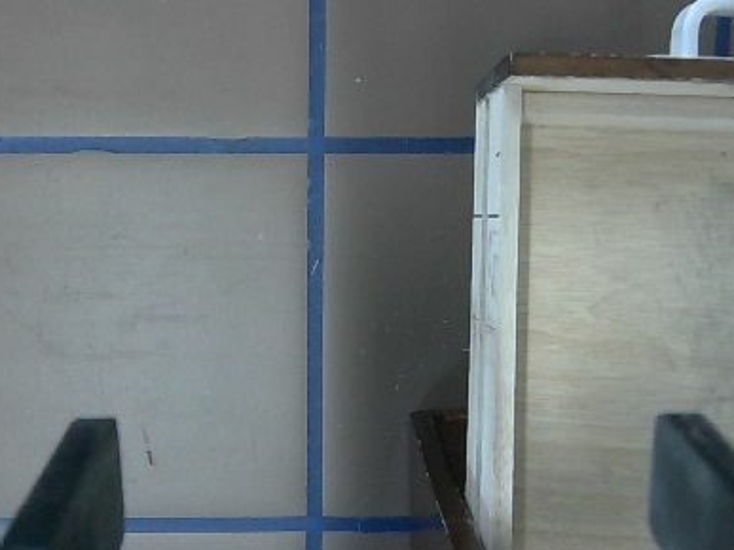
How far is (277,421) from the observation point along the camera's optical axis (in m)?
0.553

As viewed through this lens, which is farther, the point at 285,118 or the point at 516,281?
the point at 285,118

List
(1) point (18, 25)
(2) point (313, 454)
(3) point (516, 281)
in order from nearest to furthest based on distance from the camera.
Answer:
(3) point (516, 281) < (1) point (18, 25) < (2) point (313, 454)

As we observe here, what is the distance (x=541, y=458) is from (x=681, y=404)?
71 millimetres

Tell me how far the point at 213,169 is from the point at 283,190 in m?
0.044

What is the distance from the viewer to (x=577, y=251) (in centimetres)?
42.7

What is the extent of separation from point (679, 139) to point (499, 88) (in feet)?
0.356

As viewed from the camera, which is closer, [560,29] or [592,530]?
[592,530]

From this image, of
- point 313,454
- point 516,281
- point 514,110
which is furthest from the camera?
point 313,454

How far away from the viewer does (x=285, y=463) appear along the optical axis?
0.558m

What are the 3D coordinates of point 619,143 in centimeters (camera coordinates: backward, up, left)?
(-42.6, 6.3, -12.0)

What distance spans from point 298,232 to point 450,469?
0.162 metres

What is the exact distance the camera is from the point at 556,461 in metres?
0.431

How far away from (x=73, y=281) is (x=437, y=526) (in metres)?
0.255

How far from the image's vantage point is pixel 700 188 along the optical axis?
42.9 cm

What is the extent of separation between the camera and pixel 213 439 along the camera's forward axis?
55.2cm

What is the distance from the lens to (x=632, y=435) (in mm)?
432

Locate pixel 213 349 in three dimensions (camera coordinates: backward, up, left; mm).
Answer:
(-542, -46, 94)

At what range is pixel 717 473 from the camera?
0.124m

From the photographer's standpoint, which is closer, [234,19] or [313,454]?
[234,19]

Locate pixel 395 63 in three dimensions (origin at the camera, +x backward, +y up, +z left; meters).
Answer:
(-0.517, 0.125, -0.017)

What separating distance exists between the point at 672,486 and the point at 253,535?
0.461 metres

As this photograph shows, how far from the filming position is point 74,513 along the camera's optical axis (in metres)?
0.120
